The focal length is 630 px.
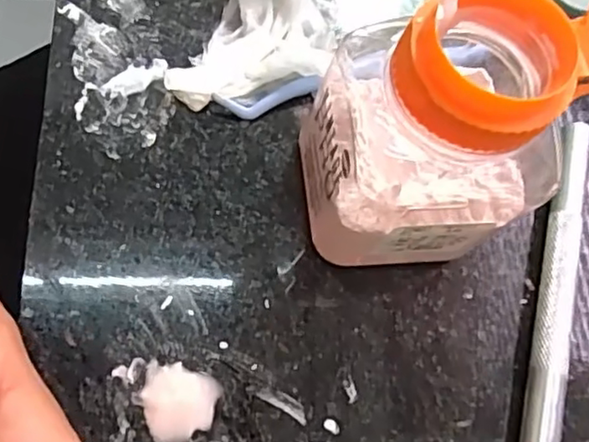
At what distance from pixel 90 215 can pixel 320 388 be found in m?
0.07

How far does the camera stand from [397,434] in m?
0.15

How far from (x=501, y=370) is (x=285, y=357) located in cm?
5.2

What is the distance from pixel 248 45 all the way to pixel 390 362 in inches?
3.62

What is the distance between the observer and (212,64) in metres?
0.17

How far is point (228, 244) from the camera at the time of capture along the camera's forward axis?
15.7 cm

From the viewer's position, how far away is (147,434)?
0.14 metres

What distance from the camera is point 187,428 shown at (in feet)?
0.47

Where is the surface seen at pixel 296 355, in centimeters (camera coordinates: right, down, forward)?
(0.0, 3.1, 15.2)

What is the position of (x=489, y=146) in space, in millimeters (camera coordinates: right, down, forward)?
(32, -13, 109)

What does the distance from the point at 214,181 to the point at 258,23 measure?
0.163 ft

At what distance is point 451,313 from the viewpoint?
0.533ft

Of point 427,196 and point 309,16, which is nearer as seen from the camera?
point 427,196

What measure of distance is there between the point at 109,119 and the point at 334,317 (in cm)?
7.7

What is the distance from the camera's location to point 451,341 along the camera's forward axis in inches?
6.30

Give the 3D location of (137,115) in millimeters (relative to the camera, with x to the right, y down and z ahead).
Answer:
(-43, -28, 164)

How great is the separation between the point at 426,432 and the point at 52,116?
0.12m

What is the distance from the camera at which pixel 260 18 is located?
0.18m

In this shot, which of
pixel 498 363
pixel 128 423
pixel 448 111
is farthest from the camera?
pixel 498 363

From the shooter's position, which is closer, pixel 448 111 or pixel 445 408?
pixel 448 111

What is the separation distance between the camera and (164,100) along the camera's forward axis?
166mm

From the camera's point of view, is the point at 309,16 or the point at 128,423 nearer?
the point at 128,423

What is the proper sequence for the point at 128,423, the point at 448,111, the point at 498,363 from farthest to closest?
the point at 498,363 → the point at 128,423 → the point at 448,111
